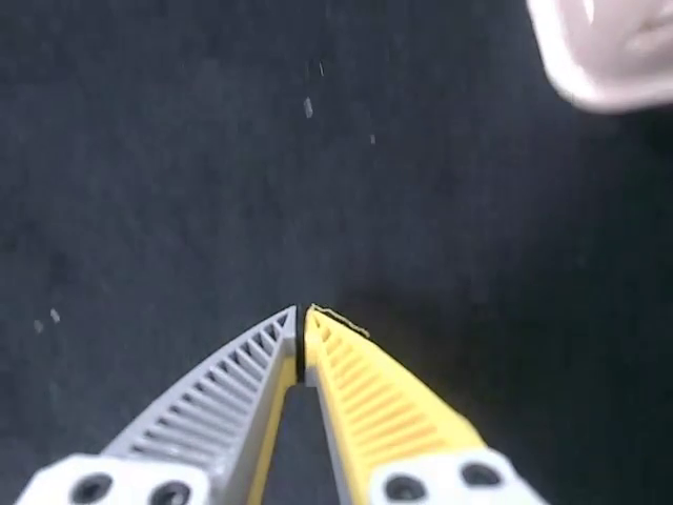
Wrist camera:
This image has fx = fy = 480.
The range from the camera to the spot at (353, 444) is 8.4 centimeters.
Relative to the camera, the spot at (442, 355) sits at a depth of 13.8 centimeters.
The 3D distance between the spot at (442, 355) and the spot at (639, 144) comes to 8.6 centimeters.
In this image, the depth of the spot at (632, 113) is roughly 14.4 centimeters.
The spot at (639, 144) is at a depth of 14.2 centimeters.
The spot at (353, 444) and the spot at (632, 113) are 13.0 centimeters apart.
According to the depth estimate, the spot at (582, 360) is 13.3 centimeters from the camera.
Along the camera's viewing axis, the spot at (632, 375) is 13.1 centimeters out.
